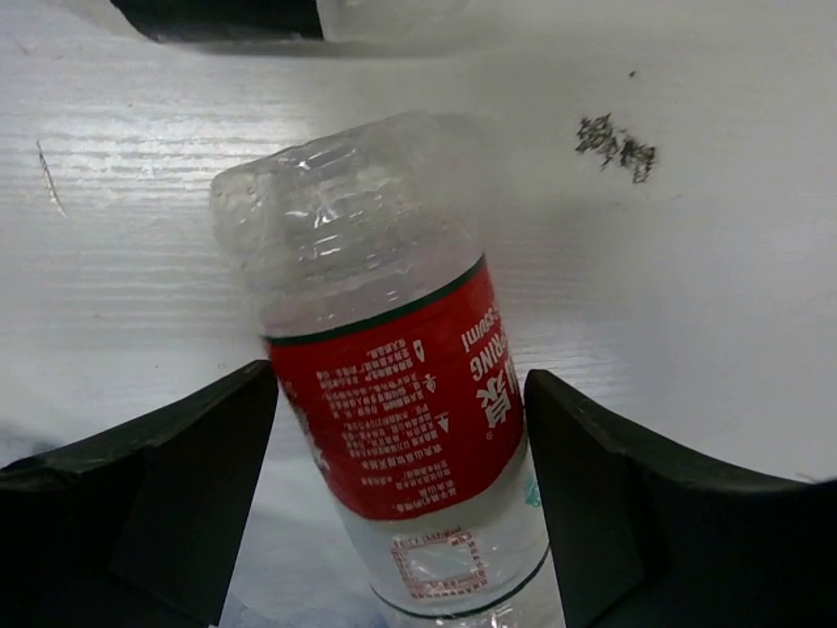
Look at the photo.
Can I get the width of the red label at (406,395)? Tell me briefly.
Maybe 55 mm.
camera to the red label at (406,395) distance pls
Tell me briefly.
Maybe 117 mm.
What's the length of the vector from the red label at (406,395) to the bottle at (349,229)? Tell me briefly.
The distance is about 42 mm.
